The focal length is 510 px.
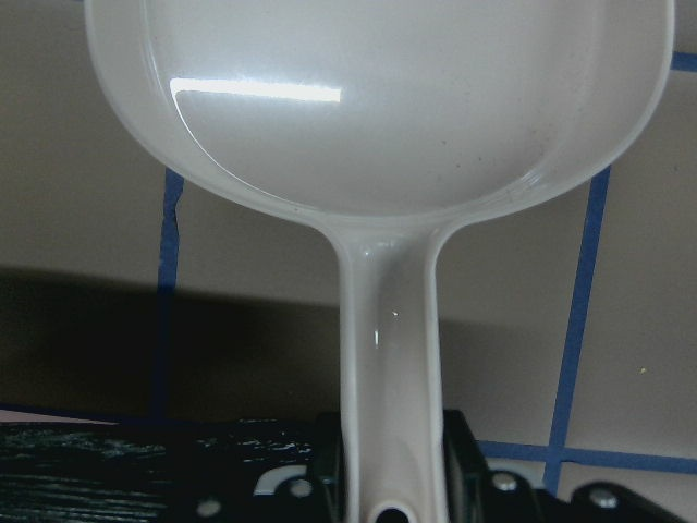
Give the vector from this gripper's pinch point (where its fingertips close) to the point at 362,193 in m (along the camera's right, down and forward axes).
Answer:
(-0.007, -0.087, 0.058)

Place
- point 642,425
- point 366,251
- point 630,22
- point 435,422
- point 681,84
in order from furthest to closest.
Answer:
point 642,425 → point 681,84 → point 630,22 → point 366,251 → point 435,422

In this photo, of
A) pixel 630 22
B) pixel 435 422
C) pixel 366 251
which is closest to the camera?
pixel 435 422

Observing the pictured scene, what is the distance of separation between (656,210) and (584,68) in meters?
0.115

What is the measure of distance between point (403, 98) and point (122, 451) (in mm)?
194

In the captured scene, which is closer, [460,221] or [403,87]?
[460,221]

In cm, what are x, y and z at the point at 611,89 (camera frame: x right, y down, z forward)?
(11.3, -7.5, 21.9)

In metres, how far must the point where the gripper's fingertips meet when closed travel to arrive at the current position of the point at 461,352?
0.144

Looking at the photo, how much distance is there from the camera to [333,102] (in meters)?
0.219

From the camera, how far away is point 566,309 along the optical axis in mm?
295

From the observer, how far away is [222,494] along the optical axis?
111 mm

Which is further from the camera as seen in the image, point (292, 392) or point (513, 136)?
point (292, 392)

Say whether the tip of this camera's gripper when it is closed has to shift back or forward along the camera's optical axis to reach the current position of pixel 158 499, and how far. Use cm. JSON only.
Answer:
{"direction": "forward", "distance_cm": 4.5}

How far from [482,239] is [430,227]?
0.427 feet

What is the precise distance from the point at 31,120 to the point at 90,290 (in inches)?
3.84

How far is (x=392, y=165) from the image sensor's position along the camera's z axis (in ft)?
0.715

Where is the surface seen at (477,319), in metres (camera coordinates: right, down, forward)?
(0.073, 0.034, 0.293)

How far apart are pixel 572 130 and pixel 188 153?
165 mm

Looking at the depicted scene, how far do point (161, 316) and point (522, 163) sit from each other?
0.207 meters

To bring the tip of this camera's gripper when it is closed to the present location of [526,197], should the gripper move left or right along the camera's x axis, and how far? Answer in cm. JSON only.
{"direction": "right", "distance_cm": 6.2}

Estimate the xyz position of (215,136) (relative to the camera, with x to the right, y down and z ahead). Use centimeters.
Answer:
(-5.8, -5.4, 21.8)

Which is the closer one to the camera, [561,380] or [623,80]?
[623,80]

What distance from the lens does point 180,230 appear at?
11.10 inches

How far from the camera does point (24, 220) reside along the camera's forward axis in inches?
10.98

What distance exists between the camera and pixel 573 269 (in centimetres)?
29.2

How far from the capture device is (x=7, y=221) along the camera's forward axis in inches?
10.97

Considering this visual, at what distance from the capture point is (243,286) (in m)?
0.286
